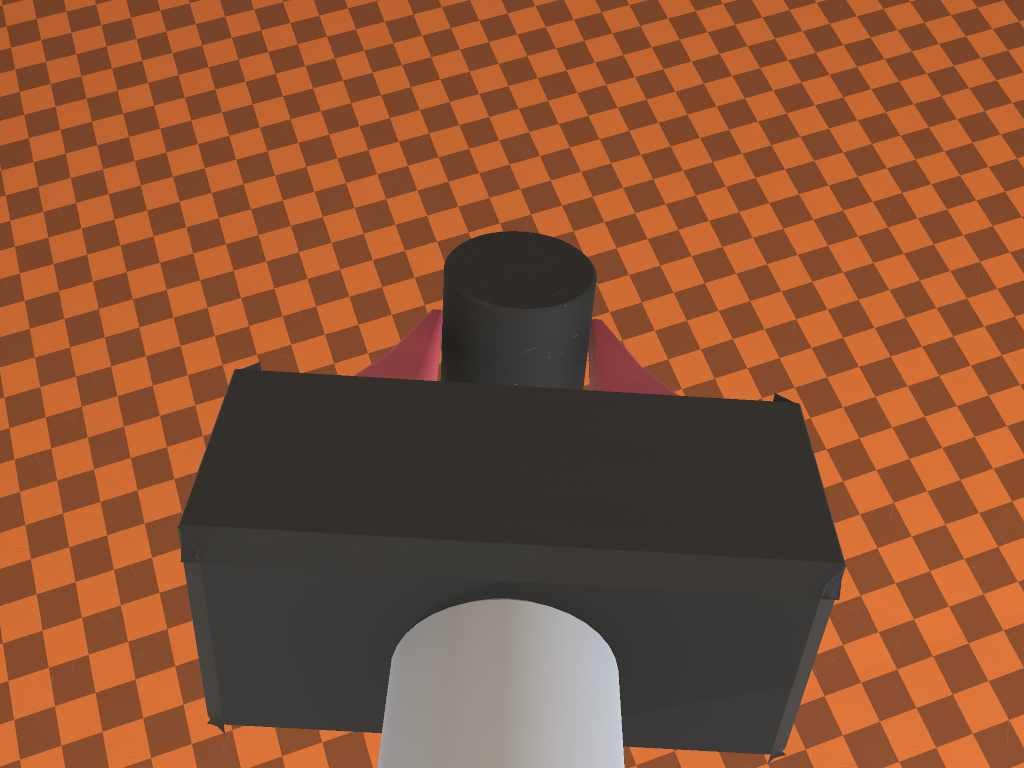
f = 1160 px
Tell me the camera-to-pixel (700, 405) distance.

0.8 feet

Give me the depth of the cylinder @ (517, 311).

1.0 feet

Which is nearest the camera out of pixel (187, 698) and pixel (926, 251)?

pixel (187, 698)

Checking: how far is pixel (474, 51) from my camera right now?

5.4 feet

